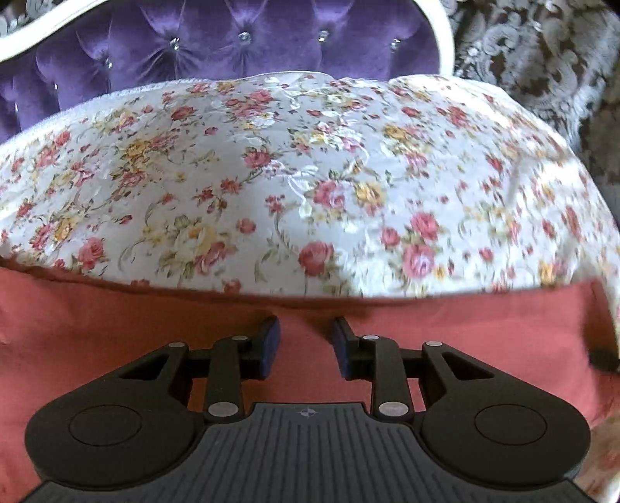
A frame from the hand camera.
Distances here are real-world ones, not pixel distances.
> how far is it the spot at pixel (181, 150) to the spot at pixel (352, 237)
0.162 m.
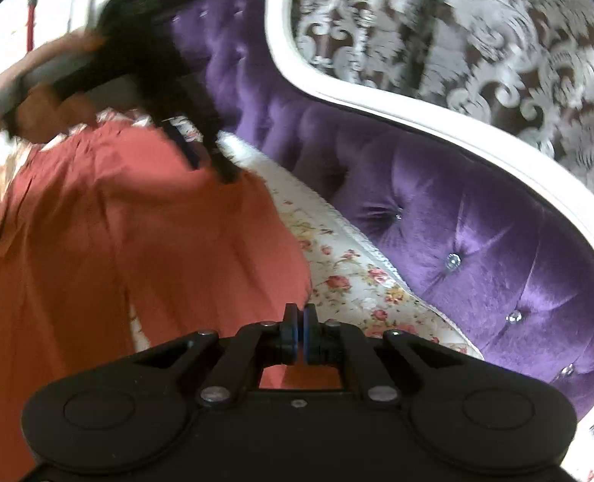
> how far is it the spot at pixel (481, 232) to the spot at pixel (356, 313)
0.151 m.
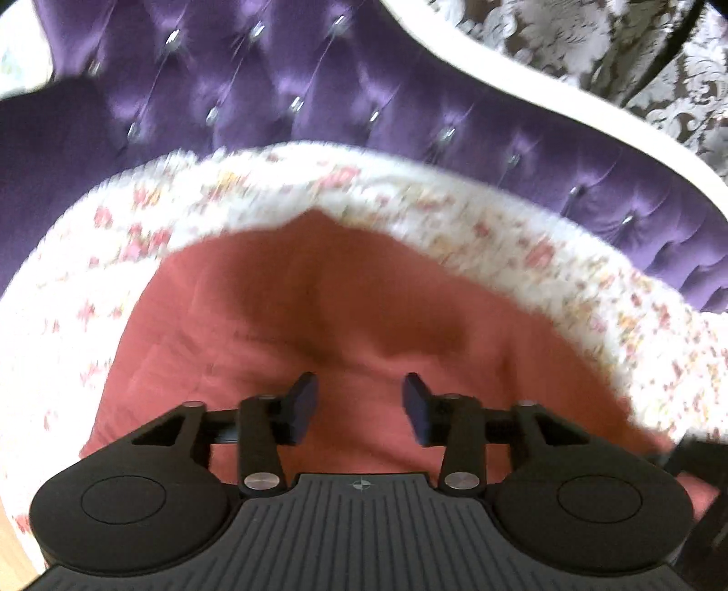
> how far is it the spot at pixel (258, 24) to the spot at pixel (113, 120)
0.202 m.
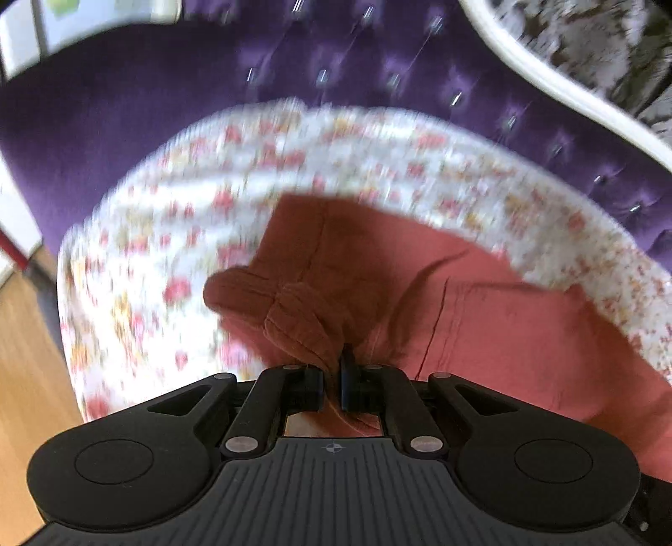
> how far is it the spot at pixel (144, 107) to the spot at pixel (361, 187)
0.262 m.
